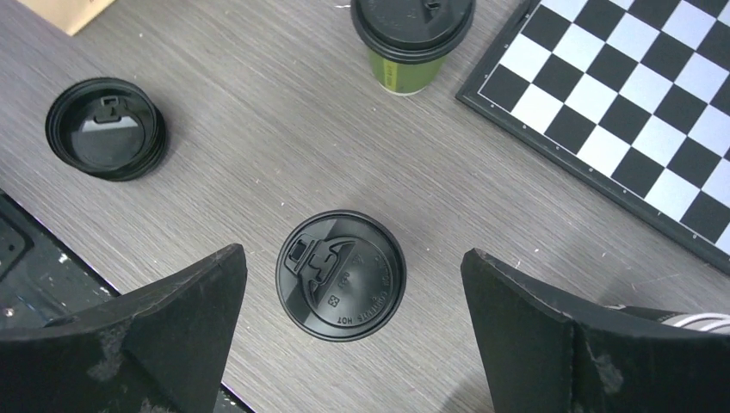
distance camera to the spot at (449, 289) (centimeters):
35.6
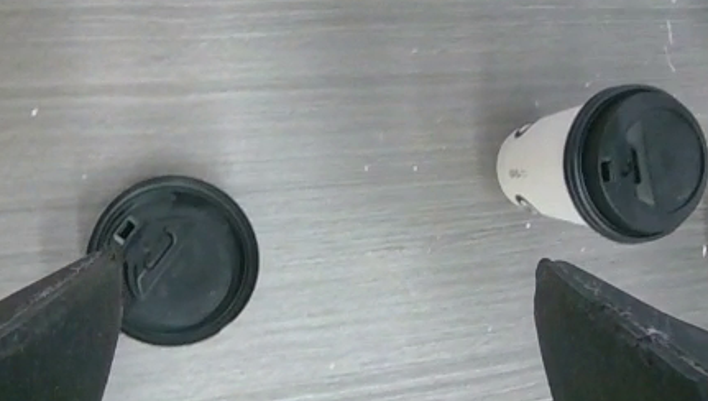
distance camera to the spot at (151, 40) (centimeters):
42.3
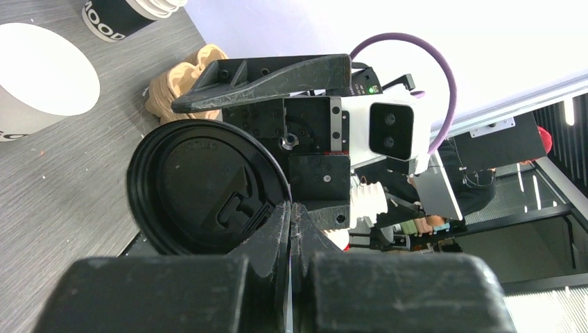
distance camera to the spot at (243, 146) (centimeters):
15.2
